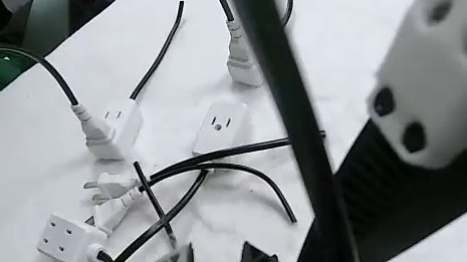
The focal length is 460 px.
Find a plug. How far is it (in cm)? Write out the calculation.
Location: (69, 242)
Edges: (44, 228), (96, 254)
Size in pixels = sqrt((96 - 44)^2 + (254 - 228)^2) = 58 px
Real size ≈ 3.7 cm
Distance = focal length * real size / size in pixels = 460 * 3.7 / 58 = 29.3 cm
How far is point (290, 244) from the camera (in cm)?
25.5
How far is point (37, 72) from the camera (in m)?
0.395
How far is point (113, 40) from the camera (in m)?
0.388
